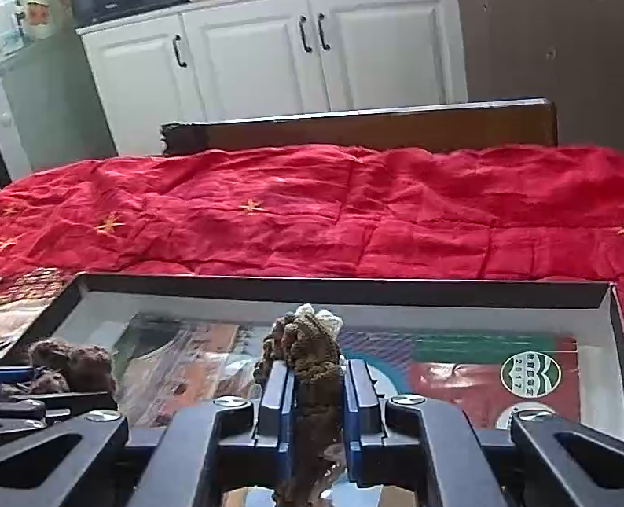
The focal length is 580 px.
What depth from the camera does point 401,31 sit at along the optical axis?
157.3cm

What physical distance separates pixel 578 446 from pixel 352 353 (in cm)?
22.5

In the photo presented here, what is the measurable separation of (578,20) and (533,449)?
124.4 cm

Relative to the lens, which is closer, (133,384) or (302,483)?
(302,483)

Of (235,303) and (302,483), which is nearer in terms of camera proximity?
(302,483)

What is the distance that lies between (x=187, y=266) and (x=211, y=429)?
35.3cm

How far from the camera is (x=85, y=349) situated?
24.5cm

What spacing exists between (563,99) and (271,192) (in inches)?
37.87

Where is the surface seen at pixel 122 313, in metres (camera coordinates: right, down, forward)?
(-0.122, 0.039, 0.362)

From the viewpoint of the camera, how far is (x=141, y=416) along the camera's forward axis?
293mm

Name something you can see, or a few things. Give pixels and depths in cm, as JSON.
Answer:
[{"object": "box", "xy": [340, 288], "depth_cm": 31.0}, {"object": "clip", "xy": [73, 363], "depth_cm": 24.0}, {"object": "brown crocheted scrunchie", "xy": [309, 406], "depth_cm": 13.3}]

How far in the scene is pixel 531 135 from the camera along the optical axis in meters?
0.525

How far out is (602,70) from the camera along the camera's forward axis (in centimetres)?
111.3

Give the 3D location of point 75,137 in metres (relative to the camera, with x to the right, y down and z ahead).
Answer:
(-0.939, -0.453, 2.166)

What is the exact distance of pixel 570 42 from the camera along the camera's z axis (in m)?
1.110

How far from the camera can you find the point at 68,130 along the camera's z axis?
2.133 metres

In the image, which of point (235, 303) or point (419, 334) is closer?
point (419, 334)

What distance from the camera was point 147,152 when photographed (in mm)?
2141
